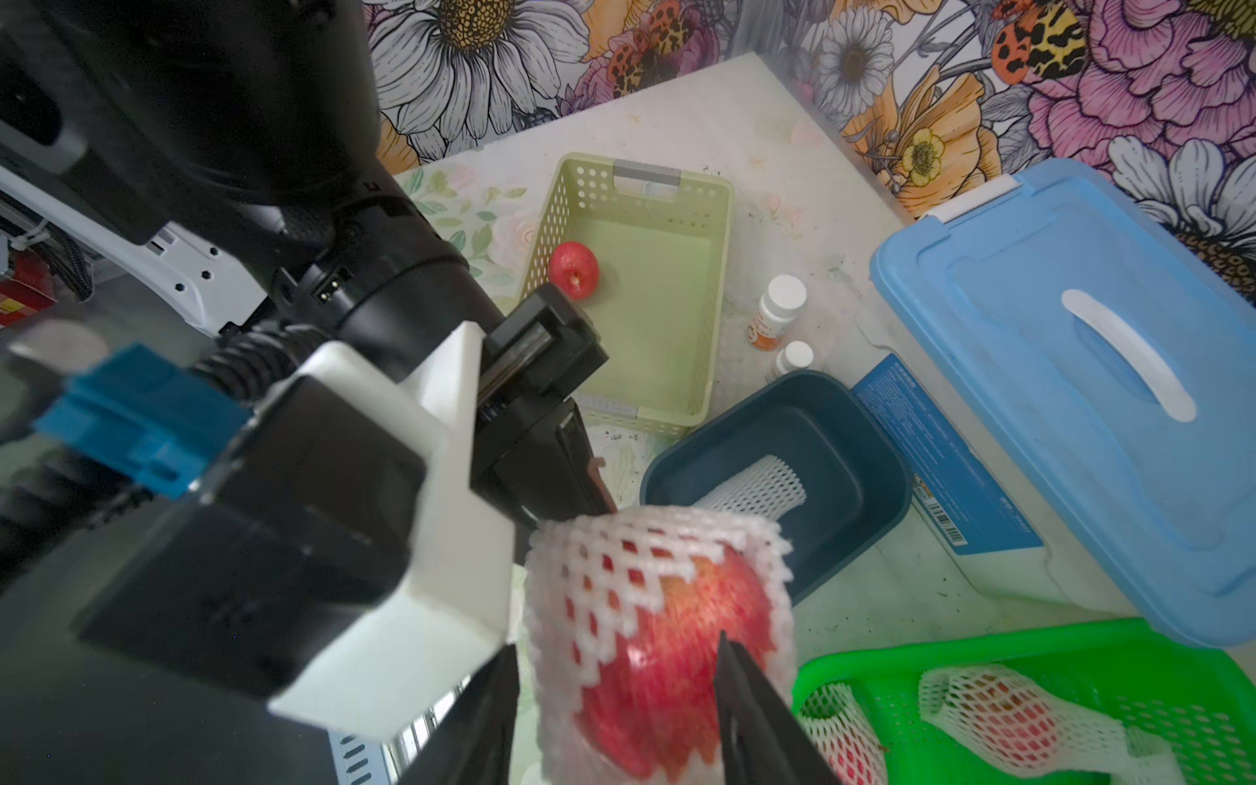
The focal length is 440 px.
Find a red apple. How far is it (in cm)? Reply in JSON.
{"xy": [573, 263], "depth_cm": 49.6}
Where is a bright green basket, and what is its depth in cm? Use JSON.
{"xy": [1109, 672], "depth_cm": 39.1}
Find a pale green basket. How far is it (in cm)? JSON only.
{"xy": [651, 216], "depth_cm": 57.0}
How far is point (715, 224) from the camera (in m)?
0.56
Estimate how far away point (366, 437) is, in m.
0.07
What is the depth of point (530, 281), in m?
0.47
